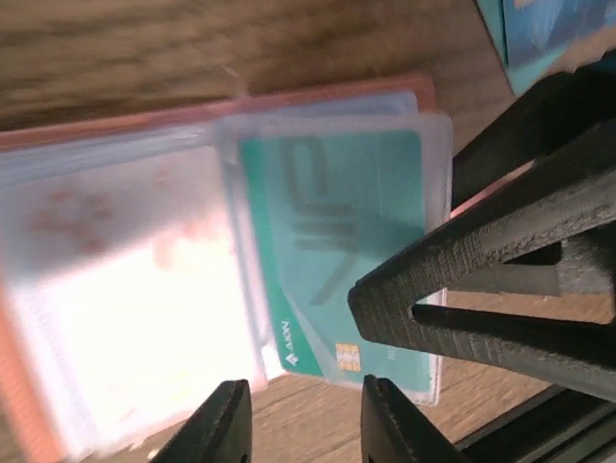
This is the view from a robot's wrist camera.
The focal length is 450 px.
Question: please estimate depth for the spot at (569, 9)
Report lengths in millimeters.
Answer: 185

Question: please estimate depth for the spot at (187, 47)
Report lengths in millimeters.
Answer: 130

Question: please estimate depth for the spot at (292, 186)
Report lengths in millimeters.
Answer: 137

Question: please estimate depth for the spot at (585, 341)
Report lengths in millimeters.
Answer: 102

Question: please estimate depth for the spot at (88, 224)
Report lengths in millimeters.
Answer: 118

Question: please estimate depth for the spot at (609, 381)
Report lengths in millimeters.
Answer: 97

